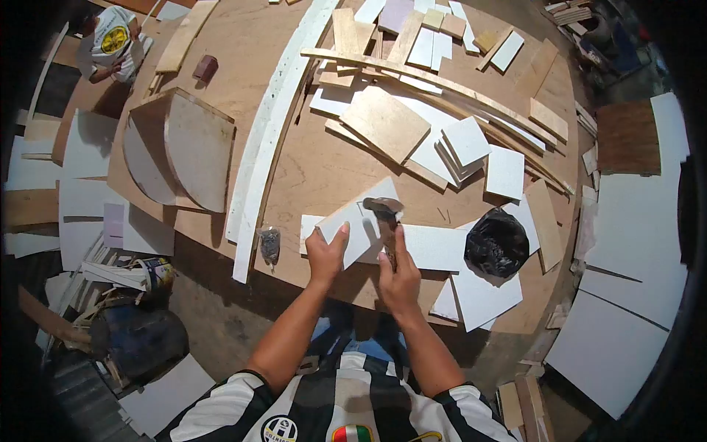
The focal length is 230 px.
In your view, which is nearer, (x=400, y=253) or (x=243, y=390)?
(x=243, y=390)

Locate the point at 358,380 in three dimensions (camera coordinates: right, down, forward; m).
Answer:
(0.014, 0.308, 0.334)

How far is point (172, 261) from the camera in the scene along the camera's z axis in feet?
5.115

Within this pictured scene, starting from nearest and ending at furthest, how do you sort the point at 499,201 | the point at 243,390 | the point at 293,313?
the point at 243,390 < the point at 293,313 < the point at 499,201

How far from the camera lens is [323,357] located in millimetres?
558

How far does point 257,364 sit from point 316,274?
0.213m

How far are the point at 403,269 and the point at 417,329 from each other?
0.400ft

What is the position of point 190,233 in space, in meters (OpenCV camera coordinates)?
(-0.605, 0.076, 0.695)

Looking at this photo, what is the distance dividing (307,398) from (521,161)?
0.783 metres

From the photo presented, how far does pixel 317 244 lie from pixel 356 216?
10.5cm

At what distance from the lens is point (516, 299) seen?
52.6 centimetres

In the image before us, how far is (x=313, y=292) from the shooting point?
39.6 centimetres

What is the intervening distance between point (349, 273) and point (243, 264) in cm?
33.6

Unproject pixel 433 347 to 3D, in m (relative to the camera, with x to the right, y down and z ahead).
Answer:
(0.153, 0.250, 0.348)

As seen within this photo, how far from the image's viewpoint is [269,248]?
62.9 centimetres

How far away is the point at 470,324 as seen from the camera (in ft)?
1.783

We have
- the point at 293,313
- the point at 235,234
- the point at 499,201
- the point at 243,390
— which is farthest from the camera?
the point at 235,234

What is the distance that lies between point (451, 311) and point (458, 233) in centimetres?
24.3

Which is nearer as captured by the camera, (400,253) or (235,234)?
(400,253)

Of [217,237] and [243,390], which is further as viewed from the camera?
[217,237]

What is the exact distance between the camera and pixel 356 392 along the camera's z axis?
295 mm

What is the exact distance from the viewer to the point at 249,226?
2.050 feet

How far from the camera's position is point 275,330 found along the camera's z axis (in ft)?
1.196
